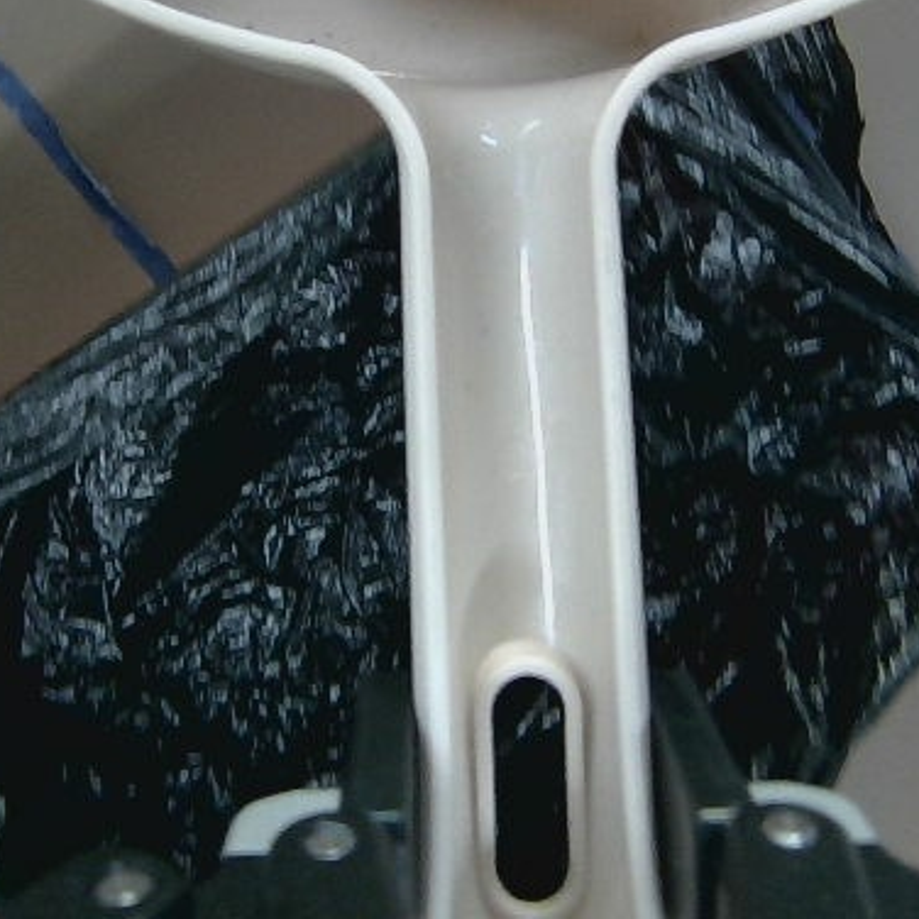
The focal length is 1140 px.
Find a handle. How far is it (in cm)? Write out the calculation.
Position in the image: (514, 289)
Edge pixels: (410, 502), (633, 496)
Size in the image = sqrt((633 - 410)**2 + (502 - 496)**2) = 223 px
True size ~ 3.0 cm
Depth = focal length * true size / size in the image = 1140 * 3.0 / 223 = 15.3 cm
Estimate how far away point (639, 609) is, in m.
0.147
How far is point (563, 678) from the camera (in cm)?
14.8
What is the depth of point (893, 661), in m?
0.351
